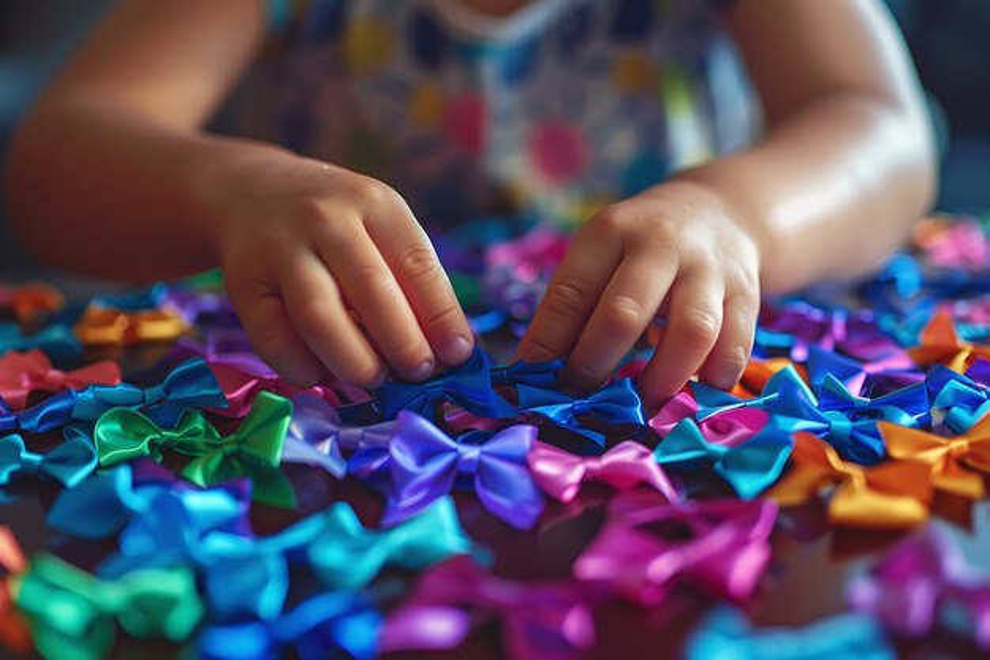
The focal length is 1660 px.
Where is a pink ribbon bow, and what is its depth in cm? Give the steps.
Location: (597, 469)
Edges: (530, 467), (666, 475)
Apparent size = sqrt((666 - 530)^2 + (475 - 467)^2) = 136 px
Actual size: about 3.8 cm
Depth = focal length * actual size / apparent size = 1660 * 3.8 / 136 = 46.4 cm
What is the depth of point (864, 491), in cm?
44.7
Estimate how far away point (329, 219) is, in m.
0.534
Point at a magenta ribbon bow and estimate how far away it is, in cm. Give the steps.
Location: (679, 548)
Edges: (574, 562), (769, 538)
Apparent size = sqrt((769 - 574)^2 + (562 - 538)^2) = 196 px
Actual size: about 5.0 cm
Depth = focal length * actual size / apparent size = 1660 * 5.0 / 196 = 42.3 cm
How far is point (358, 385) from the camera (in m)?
0.530
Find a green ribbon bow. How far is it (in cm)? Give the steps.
Location: (151, 436)
Edges: (94, 437), (219, 434)
Apparent size = sqrt((219 - 94)^2 + (437 - 434)^2) = 125 px
Actual size: about 3.7 cm
Depth = focal length * actual size / apparent size = 1660 * 3.7 / 125 = 49.1 cm
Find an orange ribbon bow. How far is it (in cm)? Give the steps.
Location: (856, 486)
Edges: (788, 472), (929, 504)
Apparent size = sqrt((929 - 788)^2 + (504 - 472)^2) = 145 px
Actual size: about 3.9 cm
Depth = focal length * actual size / apparent size = 1660 * 3.9 / 145 = 44.6 cm
